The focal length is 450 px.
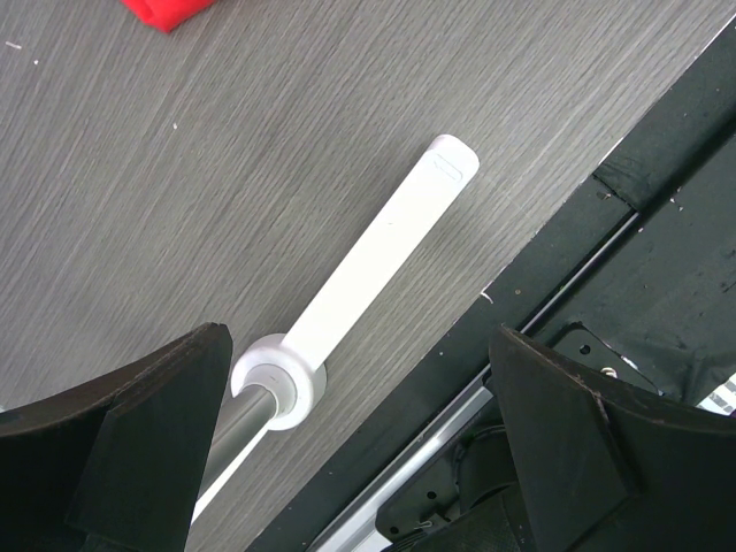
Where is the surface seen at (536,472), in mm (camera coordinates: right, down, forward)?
(41, 48, 110)

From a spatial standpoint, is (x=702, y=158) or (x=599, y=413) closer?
(x=599, y=413)

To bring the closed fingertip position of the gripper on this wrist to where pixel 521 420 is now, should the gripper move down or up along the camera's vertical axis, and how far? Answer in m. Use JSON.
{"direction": "down", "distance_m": 0.019}

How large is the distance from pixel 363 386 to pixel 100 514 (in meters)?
0.235

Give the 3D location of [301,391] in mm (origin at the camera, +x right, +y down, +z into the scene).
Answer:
(-41, 69, 277)

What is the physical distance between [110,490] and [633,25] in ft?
0.977

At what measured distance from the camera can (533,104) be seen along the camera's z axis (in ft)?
0.826

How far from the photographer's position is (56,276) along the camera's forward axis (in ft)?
1.052

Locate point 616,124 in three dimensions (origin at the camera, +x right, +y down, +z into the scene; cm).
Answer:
(13.7, -8.5, 24.8)

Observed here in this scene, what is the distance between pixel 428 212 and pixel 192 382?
16.7 cm

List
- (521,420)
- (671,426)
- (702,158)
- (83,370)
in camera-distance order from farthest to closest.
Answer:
(83,370) > (702,158) > (521,420) > (671,426)

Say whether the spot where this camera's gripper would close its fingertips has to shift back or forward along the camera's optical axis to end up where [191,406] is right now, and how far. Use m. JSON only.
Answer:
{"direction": "back", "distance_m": 0.033}

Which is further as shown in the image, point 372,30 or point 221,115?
point 221,115

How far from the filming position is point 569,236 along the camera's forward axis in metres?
0.276

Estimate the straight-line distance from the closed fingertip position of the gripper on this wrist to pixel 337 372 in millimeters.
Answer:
164

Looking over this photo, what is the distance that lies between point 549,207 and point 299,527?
0.980 feet

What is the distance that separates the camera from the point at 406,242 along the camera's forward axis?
0.255 m

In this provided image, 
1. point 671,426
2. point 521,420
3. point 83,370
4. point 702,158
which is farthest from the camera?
point 83,370

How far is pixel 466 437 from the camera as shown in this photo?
11.39 inches

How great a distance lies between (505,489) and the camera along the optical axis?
7.75 inches

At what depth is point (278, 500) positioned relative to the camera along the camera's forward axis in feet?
1.100

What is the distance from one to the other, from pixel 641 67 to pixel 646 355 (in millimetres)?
164

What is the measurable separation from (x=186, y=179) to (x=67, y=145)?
8.7cm

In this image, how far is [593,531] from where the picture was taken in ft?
0.274

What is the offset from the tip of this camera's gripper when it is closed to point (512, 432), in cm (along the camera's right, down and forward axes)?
(4.4, 2.5, -2.3)

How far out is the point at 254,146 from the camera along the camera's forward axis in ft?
0.918

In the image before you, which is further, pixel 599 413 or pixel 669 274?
pixel 669 274
